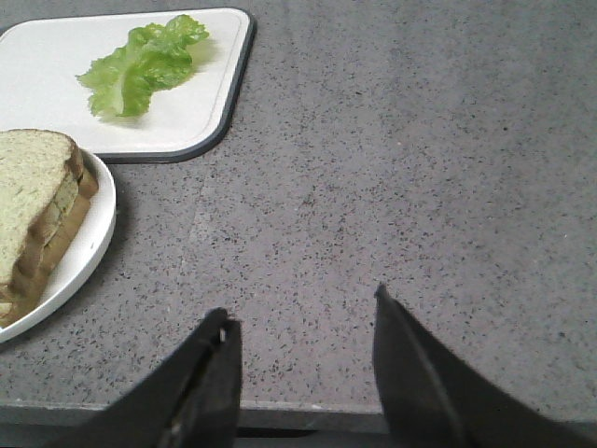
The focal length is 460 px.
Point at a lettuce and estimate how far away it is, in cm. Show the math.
Location: (154, 63)
Edges: (90, 109), (198, 23)
Size in the image = sqrt((198 - 90)^2 + (109 - 23)^2) = 138 px
Real size ≈ 13.8 cm
Depth = focal length * real size / size in the image = 460 * 13.8 / 138 = 46.0 cm
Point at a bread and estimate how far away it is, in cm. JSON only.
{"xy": [48, 186], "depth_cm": 32.3}
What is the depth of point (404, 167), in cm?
35.0
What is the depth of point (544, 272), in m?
0.282
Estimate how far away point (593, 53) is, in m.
0.412
